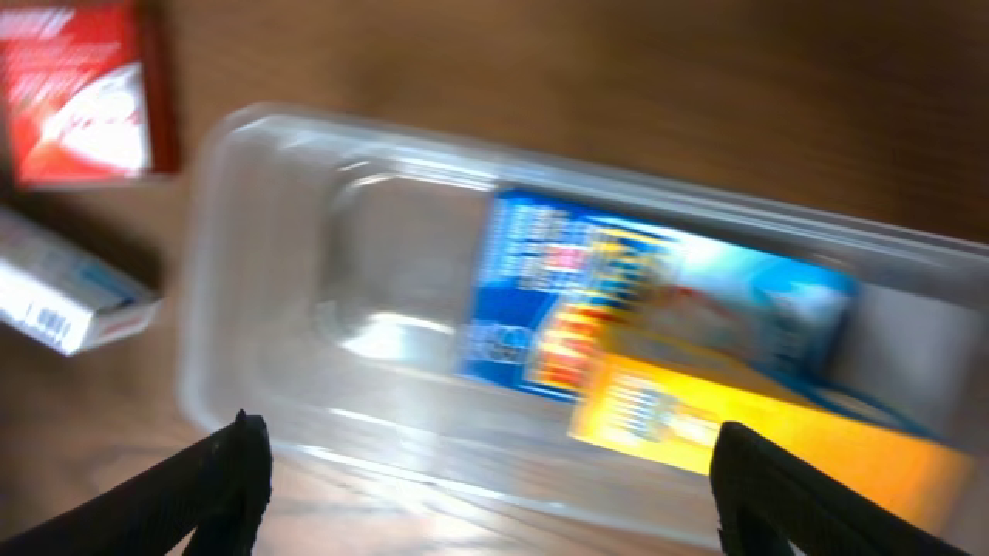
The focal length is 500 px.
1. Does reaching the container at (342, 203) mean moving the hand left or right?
left
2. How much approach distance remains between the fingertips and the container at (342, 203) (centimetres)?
20.7
